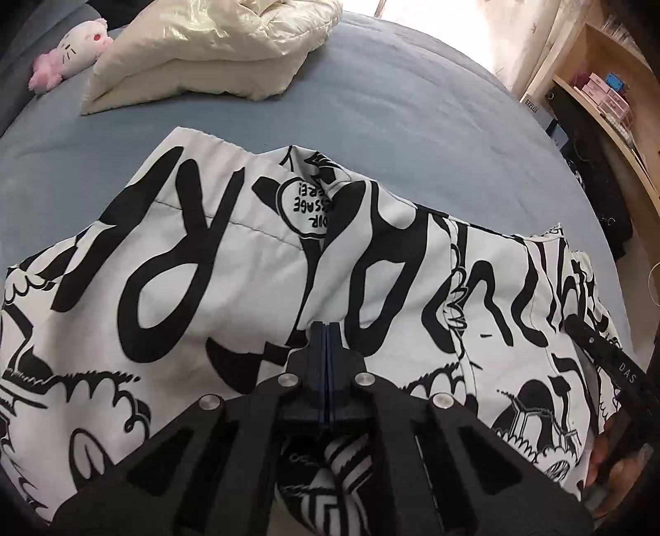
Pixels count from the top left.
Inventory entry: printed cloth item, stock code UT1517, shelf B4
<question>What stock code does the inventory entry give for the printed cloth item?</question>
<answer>The stock code for the printed cloth item is UT1517.</answer>
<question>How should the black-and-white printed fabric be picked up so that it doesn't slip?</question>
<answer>Pinch a fold firmly and lift slowly.</answer>
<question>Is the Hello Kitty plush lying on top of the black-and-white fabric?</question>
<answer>No, it's farther back.</answer>
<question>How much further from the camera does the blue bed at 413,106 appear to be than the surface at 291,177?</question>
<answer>That's about 13.8 cm.</answer>
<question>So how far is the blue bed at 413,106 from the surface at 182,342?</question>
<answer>roughly 36.8 cm</answer>
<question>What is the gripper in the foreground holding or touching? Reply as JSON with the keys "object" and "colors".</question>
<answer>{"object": "printed fabric", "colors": ["black", "white"]}</answer>
